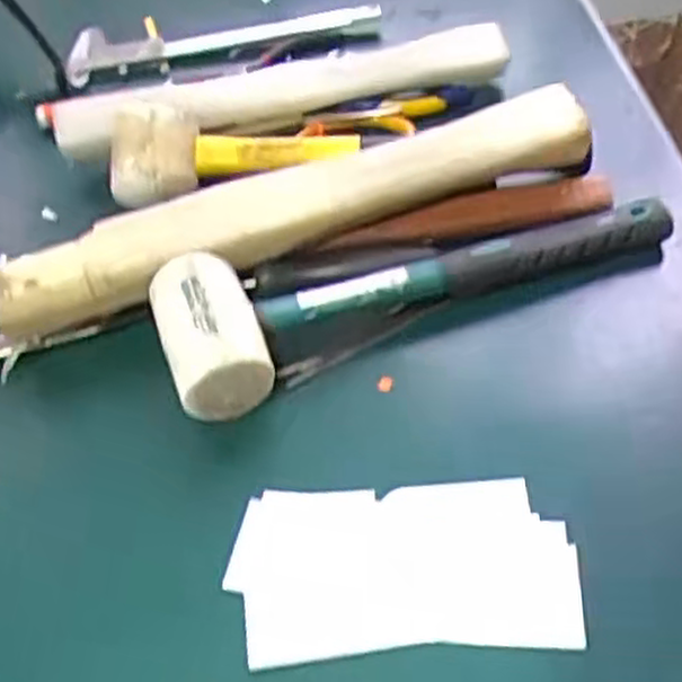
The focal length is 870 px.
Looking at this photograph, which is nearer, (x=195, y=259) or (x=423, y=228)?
(x=195, y=259)

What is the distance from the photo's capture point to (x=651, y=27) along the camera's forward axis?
1192mm

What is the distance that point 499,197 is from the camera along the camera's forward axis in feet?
1.612

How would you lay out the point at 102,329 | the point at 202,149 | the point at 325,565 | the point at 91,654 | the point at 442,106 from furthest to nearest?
1. the point at 325,565
2. the point at 442,106
3. the point at 202,149
4. the point at 102,329
5. the point at 91,654

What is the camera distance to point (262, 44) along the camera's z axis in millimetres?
632

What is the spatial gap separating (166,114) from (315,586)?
0.362m

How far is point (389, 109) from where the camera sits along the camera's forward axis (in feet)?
1.862

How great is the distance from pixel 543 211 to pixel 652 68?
0.836 meters

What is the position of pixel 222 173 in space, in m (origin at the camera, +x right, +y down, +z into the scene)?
(-0.071, -0.100, 0.519)

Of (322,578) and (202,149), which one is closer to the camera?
(202,149)

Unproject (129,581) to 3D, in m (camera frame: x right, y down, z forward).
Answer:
(-0.091, 0.103, 0.379)

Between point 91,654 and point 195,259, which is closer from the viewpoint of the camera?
point 91,654

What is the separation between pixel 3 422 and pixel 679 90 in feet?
3.554

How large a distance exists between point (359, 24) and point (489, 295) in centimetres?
27.3

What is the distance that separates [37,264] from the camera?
17.59 inches

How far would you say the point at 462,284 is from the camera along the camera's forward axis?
18.36 inches

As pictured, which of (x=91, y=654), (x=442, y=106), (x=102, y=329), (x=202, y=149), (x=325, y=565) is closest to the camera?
(x=91, y=654)

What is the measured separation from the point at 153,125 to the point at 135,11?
0.337 metres

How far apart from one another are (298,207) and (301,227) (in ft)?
0.034

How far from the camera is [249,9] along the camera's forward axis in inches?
28.92

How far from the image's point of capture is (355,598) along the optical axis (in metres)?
0.652

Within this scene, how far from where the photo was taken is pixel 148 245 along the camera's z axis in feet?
1.485

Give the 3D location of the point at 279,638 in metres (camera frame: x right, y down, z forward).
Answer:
(-0.047, 0.226, 0.670)
